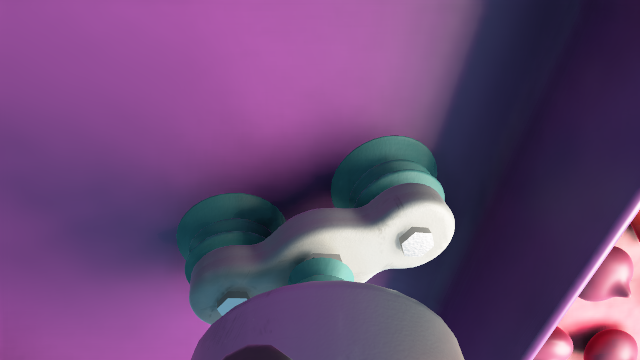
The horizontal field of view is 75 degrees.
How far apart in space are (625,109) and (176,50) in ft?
0.324

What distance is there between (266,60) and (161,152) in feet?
0.117

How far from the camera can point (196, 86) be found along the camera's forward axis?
9.9 cm

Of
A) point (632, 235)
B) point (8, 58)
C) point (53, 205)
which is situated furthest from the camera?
point (632, 235)

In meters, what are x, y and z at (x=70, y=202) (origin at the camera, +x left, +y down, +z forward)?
(0.065, 0.006, 0.109)

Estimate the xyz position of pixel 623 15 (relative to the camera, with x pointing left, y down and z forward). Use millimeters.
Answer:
(-66, -36, 91)

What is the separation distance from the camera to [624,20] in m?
0.091

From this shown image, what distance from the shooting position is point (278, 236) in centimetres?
10.4

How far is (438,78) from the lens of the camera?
109 millimetres

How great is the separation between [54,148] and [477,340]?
0.439 feet

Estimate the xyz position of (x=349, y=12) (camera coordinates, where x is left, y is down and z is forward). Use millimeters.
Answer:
(-7, -38, 96)

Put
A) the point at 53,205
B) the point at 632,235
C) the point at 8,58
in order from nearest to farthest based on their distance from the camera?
the point at 8,58 < the point at 53,205 < the point at 632,235

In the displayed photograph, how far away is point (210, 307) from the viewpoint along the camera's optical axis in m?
0.105

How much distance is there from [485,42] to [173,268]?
0.358 ft

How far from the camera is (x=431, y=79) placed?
109 mm

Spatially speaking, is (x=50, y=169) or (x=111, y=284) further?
(x=111, y=284)

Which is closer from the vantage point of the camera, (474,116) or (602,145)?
(602,145)

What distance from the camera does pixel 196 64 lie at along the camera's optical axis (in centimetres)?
9.6

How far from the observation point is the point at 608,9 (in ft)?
0.311

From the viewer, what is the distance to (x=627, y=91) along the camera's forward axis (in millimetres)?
89

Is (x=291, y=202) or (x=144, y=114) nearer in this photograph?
(x=144, y=114)

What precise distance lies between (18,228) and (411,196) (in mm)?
103
